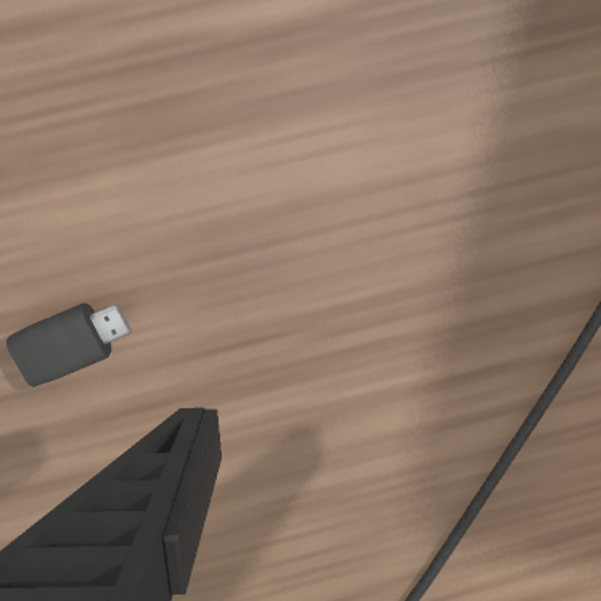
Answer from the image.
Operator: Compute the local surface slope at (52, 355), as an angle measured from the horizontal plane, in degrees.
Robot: 0
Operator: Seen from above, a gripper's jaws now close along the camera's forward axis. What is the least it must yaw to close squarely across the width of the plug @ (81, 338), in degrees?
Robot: 23
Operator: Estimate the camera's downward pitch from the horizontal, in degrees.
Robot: 73
